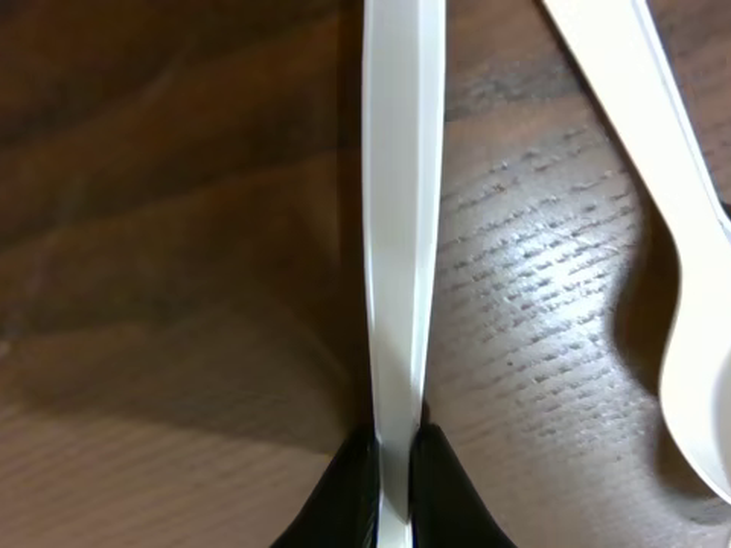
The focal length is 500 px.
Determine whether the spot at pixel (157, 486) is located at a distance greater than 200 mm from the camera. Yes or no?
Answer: No.
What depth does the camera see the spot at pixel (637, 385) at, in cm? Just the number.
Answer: 9.4
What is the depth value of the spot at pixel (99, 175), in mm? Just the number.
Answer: 70
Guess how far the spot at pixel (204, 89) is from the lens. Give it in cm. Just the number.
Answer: 6.5
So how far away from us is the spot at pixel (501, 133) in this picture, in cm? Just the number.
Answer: 6.9
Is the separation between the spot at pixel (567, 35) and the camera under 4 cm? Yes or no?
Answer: No.
